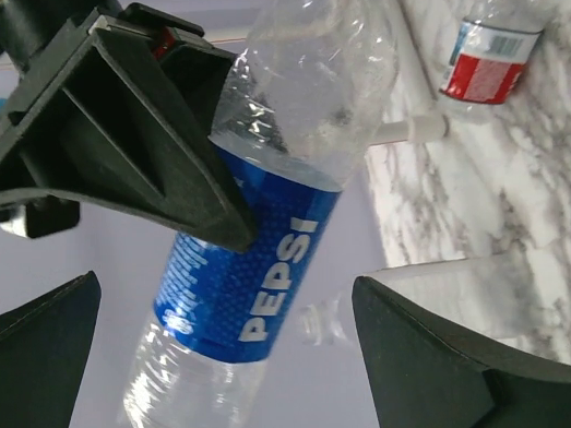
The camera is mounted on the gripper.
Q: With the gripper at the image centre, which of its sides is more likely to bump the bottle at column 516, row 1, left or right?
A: right
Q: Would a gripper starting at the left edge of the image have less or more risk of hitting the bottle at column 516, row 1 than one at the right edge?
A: less
